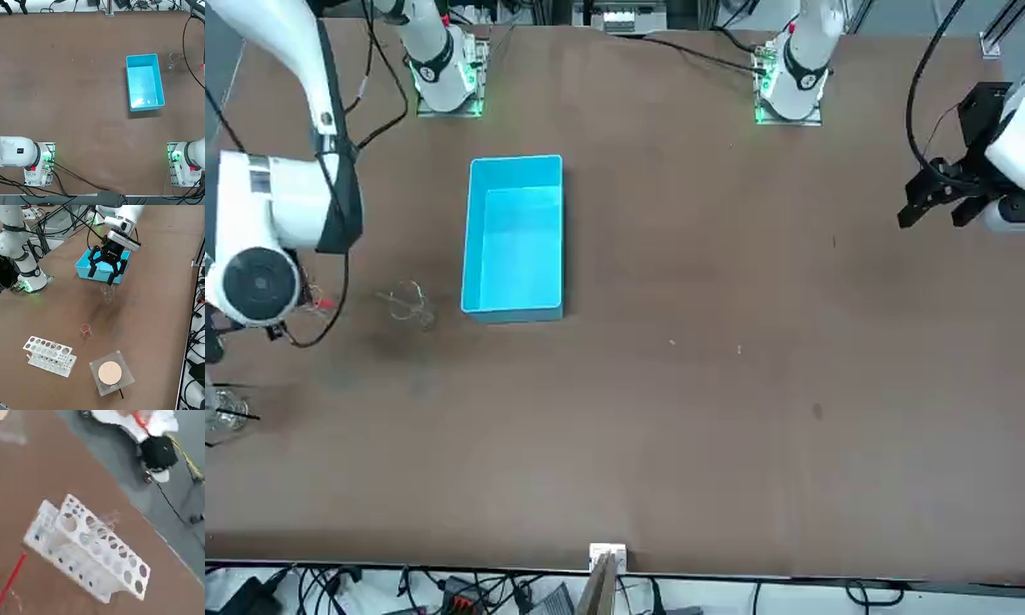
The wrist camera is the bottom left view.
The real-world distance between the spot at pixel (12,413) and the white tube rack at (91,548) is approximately 24 cm.
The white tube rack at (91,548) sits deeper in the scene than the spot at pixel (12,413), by 9 cm.
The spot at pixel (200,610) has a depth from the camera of 86 cm.
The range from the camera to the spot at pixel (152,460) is 211 cm.
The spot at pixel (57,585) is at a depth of 54 cm.
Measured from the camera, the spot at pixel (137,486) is 222 cm away.
